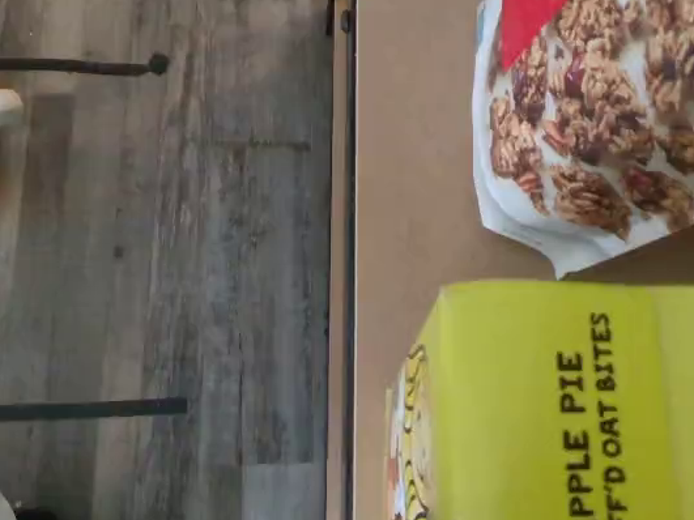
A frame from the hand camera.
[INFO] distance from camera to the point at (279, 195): 1.08 m
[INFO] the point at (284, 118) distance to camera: 1.11 m
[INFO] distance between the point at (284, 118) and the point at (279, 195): 0.12 m
